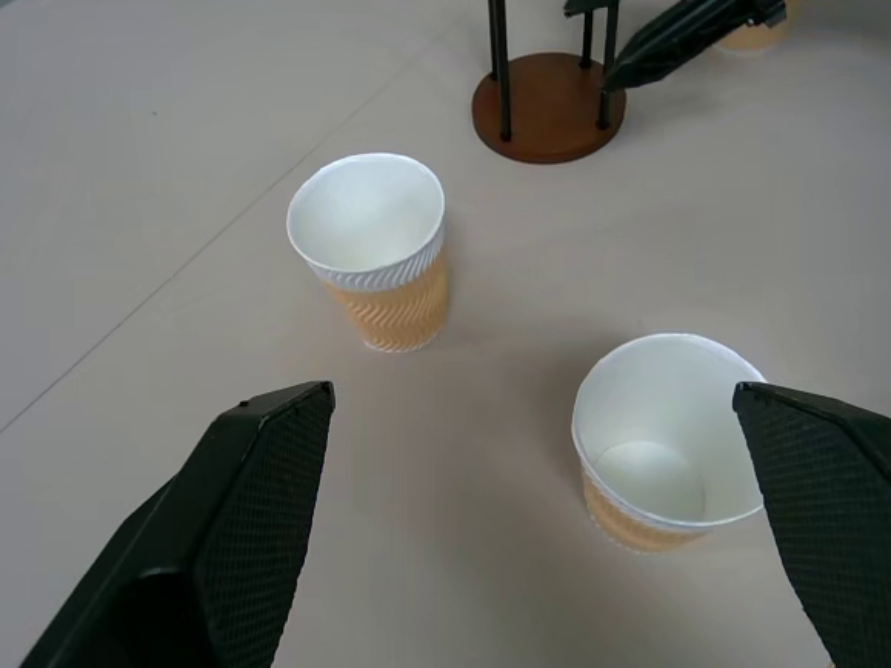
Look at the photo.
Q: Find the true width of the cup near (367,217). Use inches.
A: around 2.6 in
